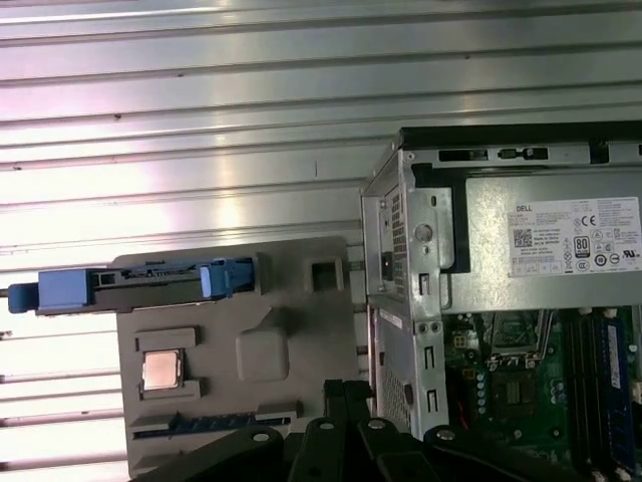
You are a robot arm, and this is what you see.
[request] Measure the straight-line distance from the point at x=499, y=465 to the point at x=378, y=462. (Unit: inches)
[reply] 1.1
[request] Distance of the point at x=233, y=150 relative to the point at x=257, y=173? (Unit: inches)
[reply] 1.3
[request] So how far is the point at x=211, y=374 from the point at x=477, y=59? (Unit: inches)
[reply] 15.7
[request] Need to know if the point at x=378, y=462 is further from the camera than the point at x=257, y=173. Reply YES or NO.
[reply] NO
[request] Of the point at x=499, y=465 and the point at x=477, y=59, is the latter farther from the camera? Reply YES or NO.
[reply] YES
[request] Tell me the distance between the camera and the point at x=233, y=150. (Unit: inches)
[reply] 15.1
[request] please estimate depth for the point at x=396, y=163
(Unit: inches)
[reply] 9.6
